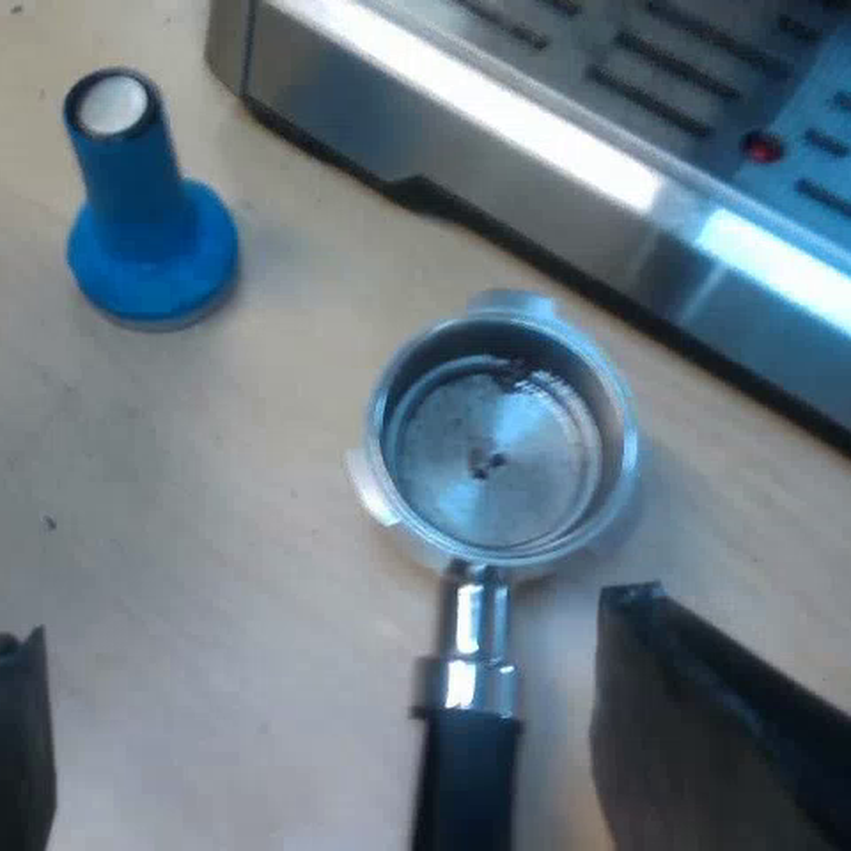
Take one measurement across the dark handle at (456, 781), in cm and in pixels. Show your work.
Physical span ≈ 2.0 cm
Endpoints: (419, 778), (512, 786)
Apparent span = √((512 − 419)² + (786 − 778)²) = 93 px
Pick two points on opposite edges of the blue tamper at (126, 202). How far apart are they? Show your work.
Physical span ≈ 7.3 cm
Endpoints: (66, 98), (194, 319)
Apparent span = √((194 − 66)² + (319 − 98)²) = 255 px
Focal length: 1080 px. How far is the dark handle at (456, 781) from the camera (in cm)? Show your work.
Depth = focal length × physical span ÷ apparent span = 1080 × 2.0 ÷ 93 = 23.2 cm
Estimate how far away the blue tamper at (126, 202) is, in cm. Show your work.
Depth = focal length × physical span ÷ apparent span = 1080 × 7.3 ÷ 255 = 30.9 cm
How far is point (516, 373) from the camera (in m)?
0.256
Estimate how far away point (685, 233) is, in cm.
27.2
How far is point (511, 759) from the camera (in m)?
0.240
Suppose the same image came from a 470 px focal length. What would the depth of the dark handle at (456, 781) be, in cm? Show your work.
Depth = focal length × physical span ÷ apparent span = 470 × 2.0 ÷ 93 = 10.1 cm
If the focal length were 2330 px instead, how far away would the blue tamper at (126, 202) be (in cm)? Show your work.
Depth = focal length × physical span ÷ apparent span = 2330 × 7.3 ÷ 255 = 66.7 cm
